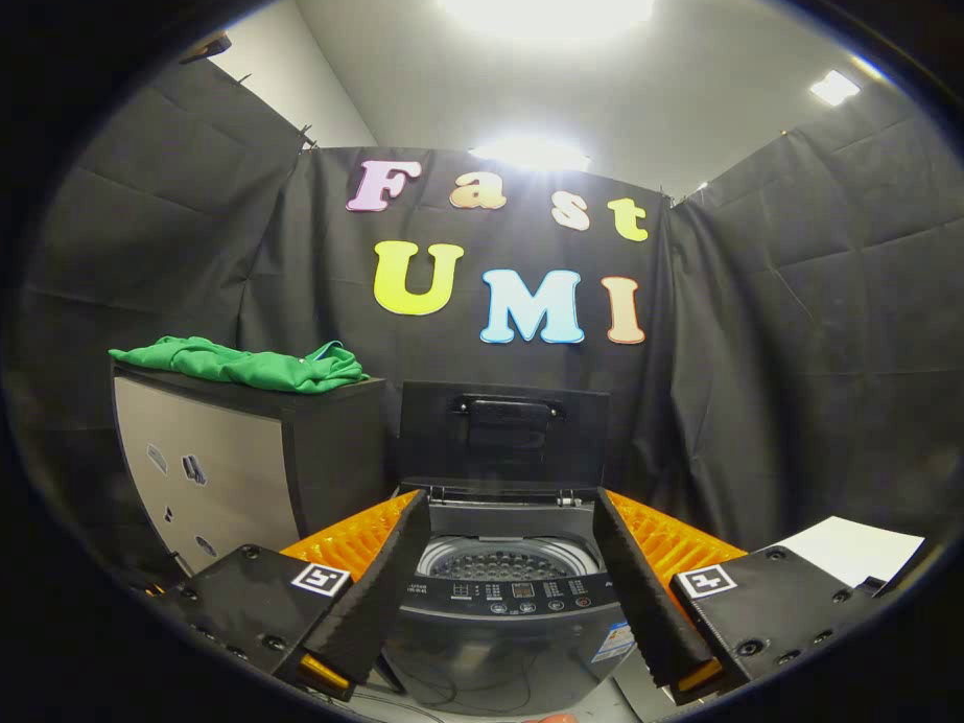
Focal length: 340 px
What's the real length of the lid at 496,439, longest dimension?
~355 mm

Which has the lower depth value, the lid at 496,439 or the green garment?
the green garment

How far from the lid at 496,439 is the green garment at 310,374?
~335 mm

